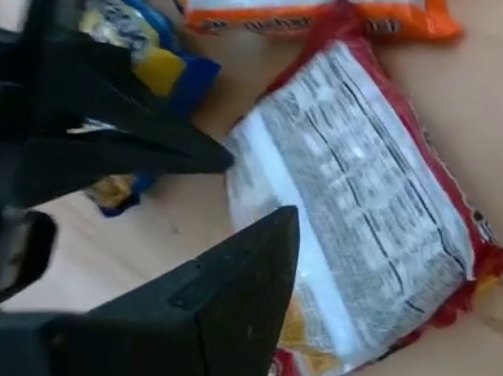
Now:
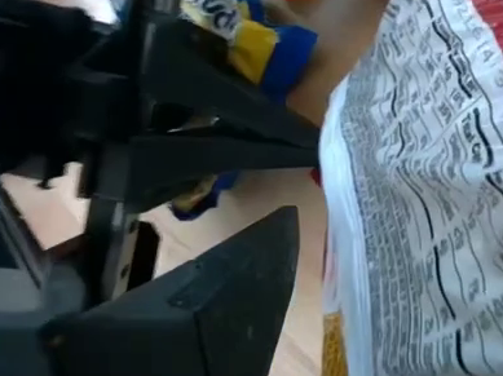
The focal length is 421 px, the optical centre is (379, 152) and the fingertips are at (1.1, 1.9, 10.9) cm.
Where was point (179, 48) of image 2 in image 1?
[81, 66]
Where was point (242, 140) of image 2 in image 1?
[147, 149]
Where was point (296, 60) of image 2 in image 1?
[201, 83]
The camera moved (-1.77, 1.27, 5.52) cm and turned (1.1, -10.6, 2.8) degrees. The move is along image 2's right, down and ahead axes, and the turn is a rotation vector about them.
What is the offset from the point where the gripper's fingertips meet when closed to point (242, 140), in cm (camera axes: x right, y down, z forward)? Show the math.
Same point in image 1: (147, 149)
Lens distortion: small
Without the rotation = (147, 149) rotated by (-1.1, 10.6, -2.8) degrees = (240, 166)
Shift in y = 166 − 140 = 26 px
Pixels from centre = 166 − 152 = 14 px
Depth = (focal length × move down − pixels from centre × move ahead) ÷ shift = (421 × 1.27 − 14 × 5.52) ÷ 26 = (534.67 − 77.28) ÷ 26 = 457.39 ÷ 26 = 17.6 cm
Right of the camera = (x − centre x) × depth ÷ focal length = (242 − 379) × 17.6 ÷ 421 = -5.7 cm
Down from the camera = (y − centre y) × depth ÷ focal length = (140 − 152) × 17.6 ÷ 421 = -0.5 cm
Offset = (right, down, depth) − fingertips = (-5.7, -0.5, 17.6) − (1.1, 1.9, 10.9) = (-6.8, -2.4, 6.7) cm
Between the fingers? no
